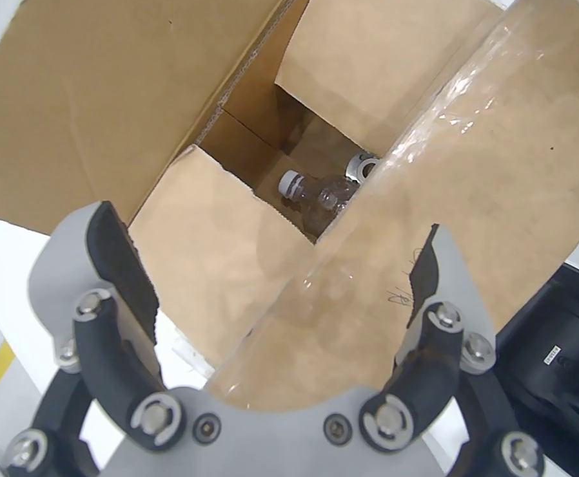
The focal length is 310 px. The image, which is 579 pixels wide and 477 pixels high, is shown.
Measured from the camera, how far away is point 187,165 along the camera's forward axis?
0.22 metres

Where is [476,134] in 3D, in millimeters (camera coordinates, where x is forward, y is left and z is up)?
(168, -104, 58)

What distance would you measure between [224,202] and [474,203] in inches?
6.11

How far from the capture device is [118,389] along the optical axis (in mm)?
64

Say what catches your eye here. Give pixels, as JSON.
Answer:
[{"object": "clear bottle", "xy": [319, 191]}]

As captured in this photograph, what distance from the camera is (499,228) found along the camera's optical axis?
16.9 cm

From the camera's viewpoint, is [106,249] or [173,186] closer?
[106,249]

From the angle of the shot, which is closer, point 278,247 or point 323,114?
point 278,247

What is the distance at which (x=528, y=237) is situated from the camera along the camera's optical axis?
0.17 metres

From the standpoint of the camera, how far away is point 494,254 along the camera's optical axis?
17.1cm

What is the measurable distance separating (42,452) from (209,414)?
37mm

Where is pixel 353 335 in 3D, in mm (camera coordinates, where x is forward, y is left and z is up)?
(193, -38, -59)

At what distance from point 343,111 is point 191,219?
0.465 feet

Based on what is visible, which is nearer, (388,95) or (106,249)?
(106,249)

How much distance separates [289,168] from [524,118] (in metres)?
0.24

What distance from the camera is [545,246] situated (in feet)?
0.54

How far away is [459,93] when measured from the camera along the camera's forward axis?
0.17 m

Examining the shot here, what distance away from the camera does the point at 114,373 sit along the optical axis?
6.6cm
